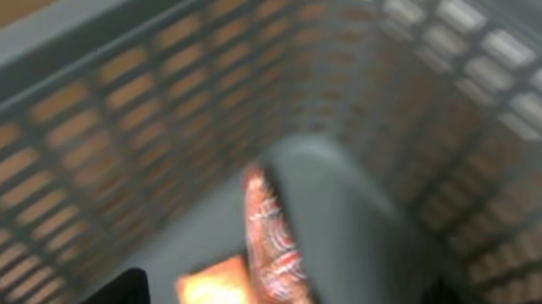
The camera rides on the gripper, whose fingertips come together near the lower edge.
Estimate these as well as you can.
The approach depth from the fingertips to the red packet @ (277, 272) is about 21.8 centimetres.
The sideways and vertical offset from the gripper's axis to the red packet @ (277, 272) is 0.7 centimetres to the left and 19.9 centimetres down.
